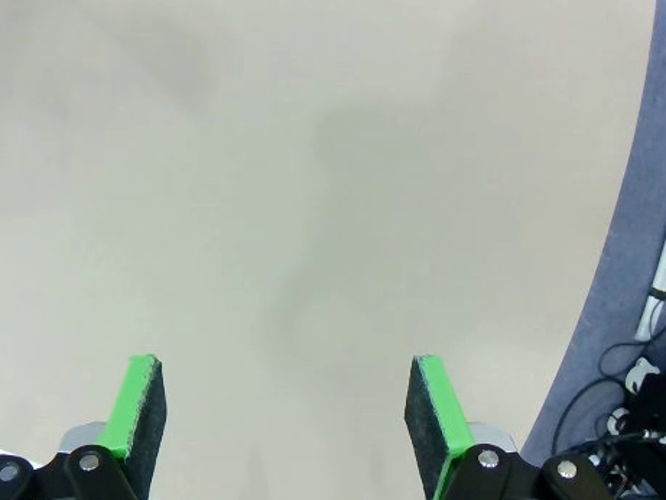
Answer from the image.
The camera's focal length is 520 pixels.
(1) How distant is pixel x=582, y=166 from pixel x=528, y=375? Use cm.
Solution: 15.3
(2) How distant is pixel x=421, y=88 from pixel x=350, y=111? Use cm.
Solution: 4.7
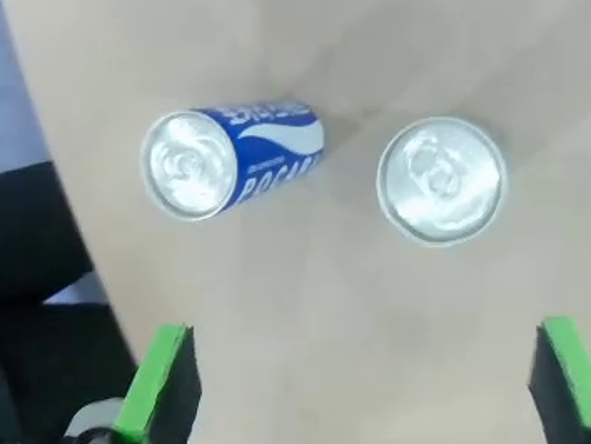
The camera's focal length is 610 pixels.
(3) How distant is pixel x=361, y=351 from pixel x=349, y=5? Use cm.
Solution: 23.0
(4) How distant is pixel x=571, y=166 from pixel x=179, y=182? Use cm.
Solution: 22.7
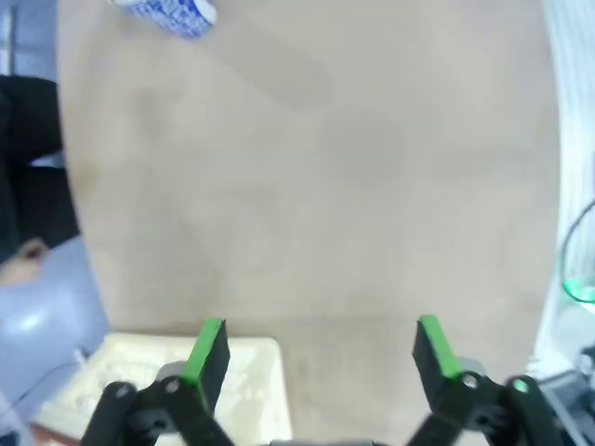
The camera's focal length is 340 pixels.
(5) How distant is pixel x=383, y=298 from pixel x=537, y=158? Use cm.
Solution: 24.2
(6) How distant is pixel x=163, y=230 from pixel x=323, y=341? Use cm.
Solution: 23.0
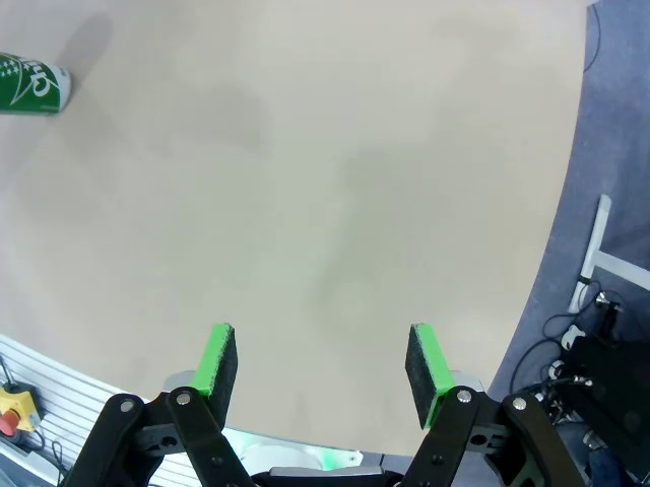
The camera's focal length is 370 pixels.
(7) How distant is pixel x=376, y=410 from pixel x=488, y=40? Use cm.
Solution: 38.7
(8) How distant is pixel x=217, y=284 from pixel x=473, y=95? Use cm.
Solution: 29.0
